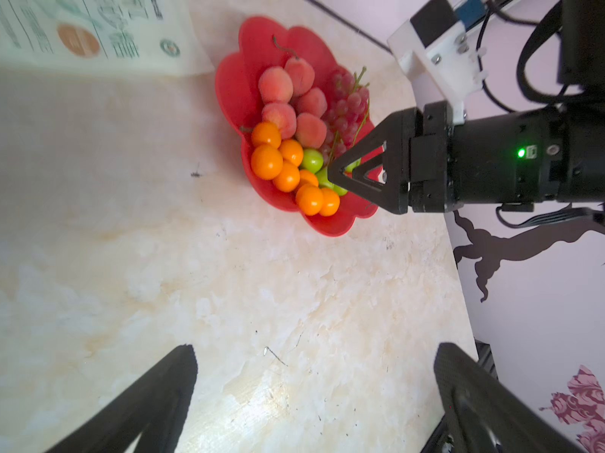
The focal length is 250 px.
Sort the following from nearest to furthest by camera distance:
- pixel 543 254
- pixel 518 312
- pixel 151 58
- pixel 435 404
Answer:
pixel 151 58 → pixel 435 404 → pixel 543 254 → pixel 518 312

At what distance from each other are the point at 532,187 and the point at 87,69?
333mm

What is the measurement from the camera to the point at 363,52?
0.50 meters

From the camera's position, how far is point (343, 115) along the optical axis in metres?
0.35

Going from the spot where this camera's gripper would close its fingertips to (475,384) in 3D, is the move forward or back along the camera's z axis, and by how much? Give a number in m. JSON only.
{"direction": "back", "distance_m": 0.025}

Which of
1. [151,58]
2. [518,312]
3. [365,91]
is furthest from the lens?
[518,312]

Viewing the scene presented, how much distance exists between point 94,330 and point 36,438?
0.192 ft

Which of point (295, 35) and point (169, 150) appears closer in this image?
point (169, 150)

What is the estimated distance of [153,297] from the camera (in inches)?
8.47

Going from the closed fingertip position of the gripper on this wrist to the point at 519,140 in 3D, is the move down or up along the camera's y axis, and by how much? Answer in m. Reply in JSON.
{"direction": "up", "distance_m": 0.095}

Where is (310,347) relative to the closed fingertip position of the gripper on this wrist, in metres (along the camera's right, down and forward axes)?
(0.007, 0.085, 0.206)

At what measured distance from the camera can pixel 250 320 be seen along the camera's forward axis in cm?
26.2

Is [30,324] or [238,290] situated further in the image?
[238,290]

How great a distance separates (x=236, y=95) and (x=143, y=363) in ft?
0.78

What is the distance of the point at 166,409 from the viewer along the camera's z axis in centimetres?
8.8

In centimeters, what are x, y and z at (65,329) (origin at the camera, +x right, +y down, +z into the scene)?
(-16.0, 6.5, 18.2)

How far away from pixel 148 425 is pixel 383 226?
40.5 cm

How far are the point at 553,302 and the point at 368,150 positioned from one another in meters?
0.63

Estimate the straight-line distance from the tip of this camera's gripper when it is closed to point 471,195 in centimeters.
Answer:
14.9

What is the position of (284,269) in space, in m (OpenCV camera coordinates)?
(-0.019, 0.045, 0.298)

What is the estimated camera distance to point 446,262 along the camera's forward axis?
1.869ft

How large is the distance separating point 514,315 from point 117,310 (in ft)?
2.49

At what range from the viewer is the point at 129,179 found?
0.22m

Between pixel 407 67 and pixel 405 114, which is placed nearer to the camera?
pixel 405 114

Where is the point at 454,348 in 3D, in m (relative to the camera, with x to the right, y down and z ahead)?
(0.051, 0.038, 0.084)

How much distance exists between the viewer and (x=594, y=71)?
115 millimetres

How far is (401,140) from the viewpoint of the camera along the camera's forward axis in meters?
0.17
